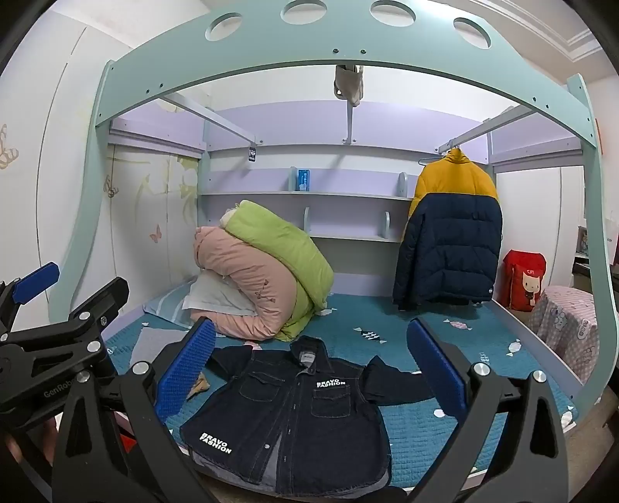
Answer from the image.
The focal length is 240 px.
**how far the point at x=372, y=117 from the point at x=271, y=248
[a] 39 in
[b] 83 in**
a

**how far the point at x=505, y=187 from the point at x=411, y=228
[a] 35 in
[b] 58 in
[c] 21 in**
a

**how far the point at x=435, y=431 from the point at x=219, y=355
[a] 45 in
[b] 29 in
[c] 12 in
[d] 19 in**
b

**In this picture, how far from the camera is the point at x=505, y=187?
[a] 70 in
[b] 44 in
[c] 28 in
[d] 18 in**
b

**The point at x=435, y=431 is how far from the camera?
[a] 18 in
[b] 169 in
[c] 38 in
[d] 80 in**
a

